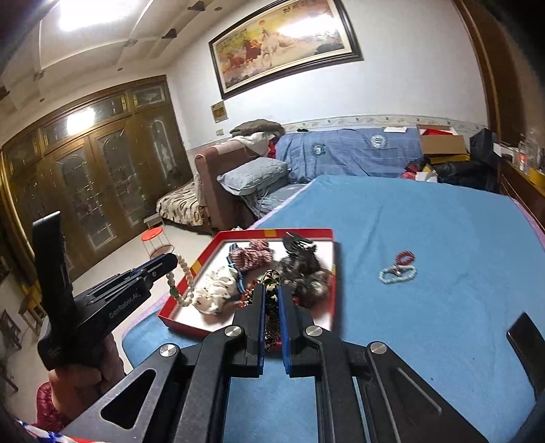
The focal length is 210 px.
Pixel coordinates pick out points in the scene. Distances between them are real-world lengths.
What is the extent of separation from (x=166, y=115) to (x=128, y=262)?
287.1cm

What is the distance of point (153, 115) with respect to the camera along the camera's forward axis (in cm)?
306.0

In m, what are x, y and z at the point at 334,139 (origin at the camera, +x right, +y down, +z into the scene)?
(0.611, -0.893, 1.723)

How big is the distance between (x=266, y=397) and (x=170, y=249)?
2584mm

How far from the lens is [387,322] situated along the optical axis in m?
0.232

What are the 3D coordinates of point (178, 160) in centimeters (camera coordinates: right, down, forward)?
(-179.0, -150.4, 371.6)

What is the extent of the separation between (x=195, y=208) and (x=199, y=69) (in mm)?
2419

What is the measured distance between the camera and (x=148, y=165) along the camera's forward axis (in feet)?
10.659

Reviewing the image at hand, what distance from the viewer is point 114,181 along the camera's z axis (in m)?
2.802

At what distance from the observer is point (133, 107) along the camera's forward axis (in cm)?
270.1

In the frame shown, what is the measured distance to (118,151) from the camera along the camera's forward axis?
8.936 ft

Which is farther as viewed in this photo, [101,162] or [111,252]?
[111,252]

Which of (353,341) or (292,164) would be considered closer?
(353,341)

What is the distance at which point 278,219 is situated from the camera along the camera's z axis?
554 millimetres

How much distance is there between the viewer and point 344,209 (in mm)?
530

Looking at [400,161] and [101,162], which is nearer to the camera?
[400,161]

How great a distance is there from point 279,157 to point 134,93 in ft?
10.559
